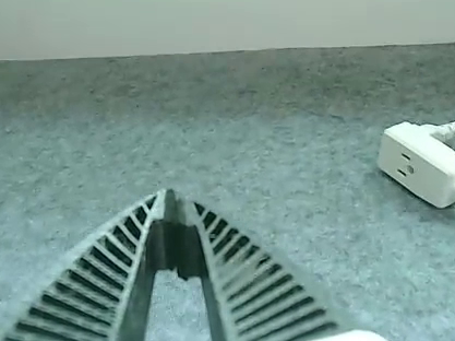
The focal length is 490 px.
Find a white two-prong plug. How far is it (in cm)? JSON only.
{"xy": [426, 166], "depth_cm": 33.5}
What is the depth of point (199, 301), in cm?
29.3
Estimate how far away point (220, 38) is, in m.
0.567
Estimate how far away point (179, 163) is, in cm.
39.7
